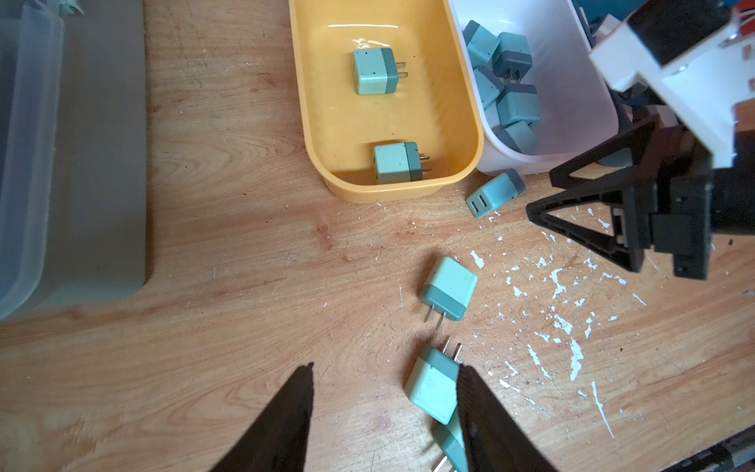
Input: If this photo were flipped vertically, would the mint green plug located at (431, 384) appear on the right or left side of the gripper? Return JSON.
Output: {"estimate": "right"}
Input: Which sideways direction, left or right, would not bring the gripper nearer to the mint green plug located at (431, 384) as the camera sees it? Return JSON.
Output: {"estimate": "left"}
